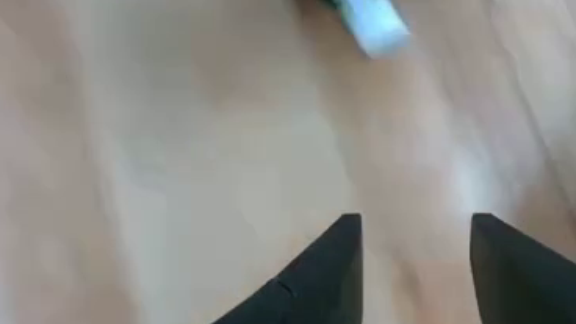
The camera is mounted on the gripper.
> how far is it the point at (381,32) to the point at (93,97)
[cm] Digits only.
11.0
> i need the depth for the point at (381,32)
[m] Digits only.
0.183
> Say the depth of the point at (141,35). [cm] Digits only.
20.4
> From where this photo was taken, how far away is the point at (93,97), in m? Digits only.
0.202
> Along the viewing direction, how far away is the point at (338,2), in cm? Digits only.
19.0
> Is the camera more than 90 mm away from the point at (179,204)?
Yes.
